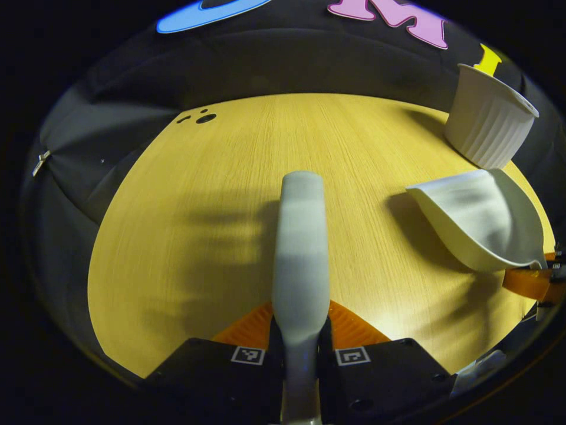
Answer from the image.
<question>Depth estimate for the table near (186, 236), please. (in centimeters) Round it.</question>
<answer>21</answer>
<question>What is the distance between the camera and the spot at (406, 173)? (in centimeters) Round it.</question>
<answer>23</answer>
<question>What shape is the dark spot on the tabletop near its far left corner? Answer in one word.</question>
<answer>Oval</answer>
<question>Based on this photo, what's the distance between the table near (186, 236) and the spot near (301, 248)? (in centimeters) Round it.</question>
<answer>16</answer>
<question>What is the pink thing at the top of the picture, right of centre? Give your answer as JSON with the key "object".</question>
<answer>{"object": "a letter M"}</answer>
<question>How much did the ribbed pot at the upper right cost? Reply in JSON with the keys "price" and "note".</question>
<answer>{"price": null, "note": "The photo doesn't show what it cost, so I can't tell."}</answer>
<question>camera to the spot near (301, 248) distance pls
(in centimeters) Round it.</question>
<answer>12</answer>
